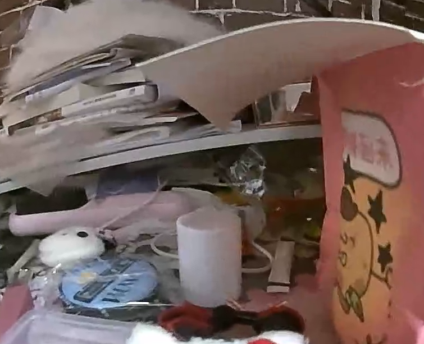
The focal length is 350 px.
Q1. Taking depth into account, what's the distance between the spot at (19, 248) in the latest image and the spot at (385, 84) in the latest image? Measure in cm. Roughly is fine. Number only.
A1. 28

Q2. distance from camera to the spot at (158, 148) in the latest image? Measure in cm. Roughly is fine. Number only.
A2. 36

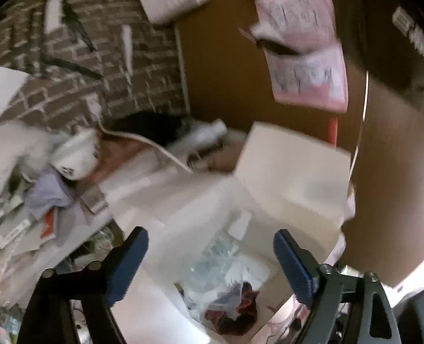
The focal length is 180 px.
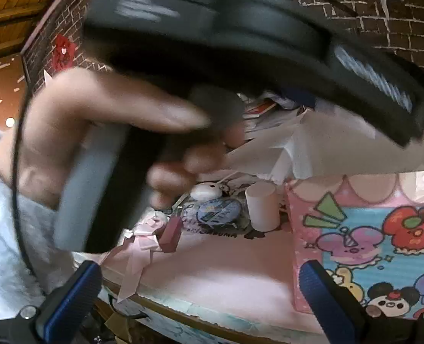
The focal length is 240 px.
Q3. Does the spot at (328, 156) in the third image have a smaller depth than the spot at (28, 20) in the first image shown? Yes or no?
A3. yes

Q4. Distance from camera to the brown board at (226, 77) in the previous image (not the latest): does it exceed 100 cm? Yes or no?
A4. no

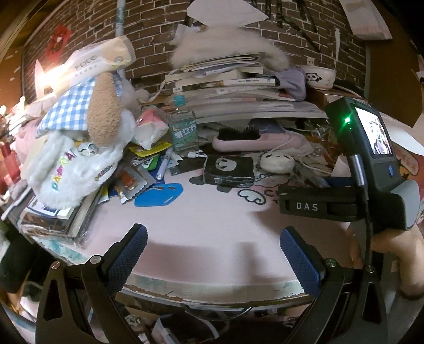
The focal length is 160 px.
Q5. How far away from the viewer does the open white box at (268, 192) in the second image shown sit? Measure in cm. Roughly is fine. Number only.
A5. 20

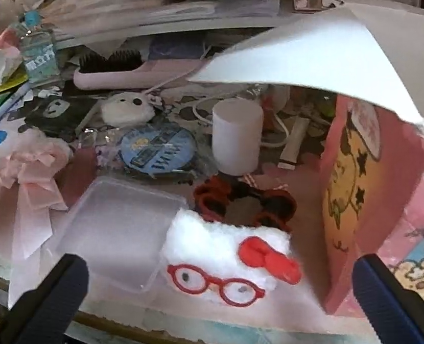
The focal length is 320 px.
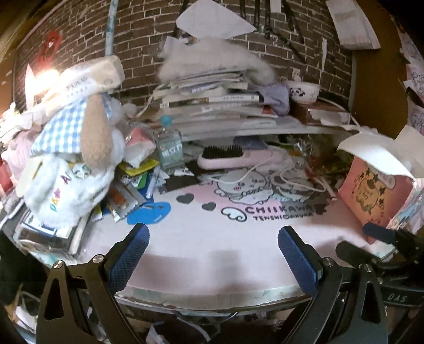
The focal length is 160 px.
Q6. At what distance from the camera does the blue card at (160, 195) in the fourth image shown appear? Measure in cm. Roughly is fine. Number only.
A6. 22

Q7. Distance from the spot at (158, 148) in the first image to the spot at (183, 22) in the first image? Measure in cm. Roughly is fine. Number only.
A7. 28

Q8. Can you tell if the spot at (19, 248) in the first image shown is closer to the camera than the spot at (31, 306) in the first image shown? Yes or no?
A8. no

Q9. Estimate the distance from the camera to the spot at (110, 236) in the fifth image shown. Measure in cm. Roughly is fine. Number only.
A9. 21

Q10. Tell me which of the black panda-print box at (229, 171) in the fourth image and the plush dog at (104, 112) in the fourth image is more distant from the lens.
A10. black panda-print box

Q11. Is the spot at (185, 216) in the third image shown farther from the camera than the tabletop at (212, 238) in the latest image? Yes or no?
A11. yes

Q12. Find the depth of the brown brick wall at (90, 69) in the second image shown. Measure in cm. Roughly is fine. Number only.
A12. 42

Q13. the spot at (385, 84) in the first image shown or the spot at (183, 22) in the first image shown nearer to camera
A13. spot at (385, 84) in the first image shown

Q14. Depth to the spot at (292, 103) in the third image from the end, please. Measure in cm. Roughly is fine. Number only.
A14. 32

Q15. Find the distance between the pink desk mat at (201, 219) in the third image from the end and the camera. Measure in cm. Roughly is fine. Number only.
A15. 19

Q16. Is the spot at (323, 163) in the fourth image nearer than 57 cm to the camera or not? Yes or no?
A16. yes

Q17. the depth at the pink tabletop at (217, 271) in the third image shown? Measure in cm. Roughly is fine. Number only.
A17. 25

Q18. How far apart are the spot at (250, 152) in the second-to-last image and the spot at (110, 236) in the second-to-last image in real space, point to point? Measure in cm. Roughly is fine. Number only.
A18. 12

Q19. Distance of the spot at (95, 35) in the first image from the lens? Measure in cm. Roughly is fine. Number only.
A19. 50

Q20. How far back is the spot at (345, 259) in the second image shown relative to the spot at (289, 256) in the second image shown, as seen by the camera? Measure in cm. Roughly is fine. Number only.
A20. 35

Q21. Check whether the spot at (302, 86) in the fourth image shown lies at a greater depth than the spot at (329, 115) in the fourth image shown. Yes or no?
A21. yes

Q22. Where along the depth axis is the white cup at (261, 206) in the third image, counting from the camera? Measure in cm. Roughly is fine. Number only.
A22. 28

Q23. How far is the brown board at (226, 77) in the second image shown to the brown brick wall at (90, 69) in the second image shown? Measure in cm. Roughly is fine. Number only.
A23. 44

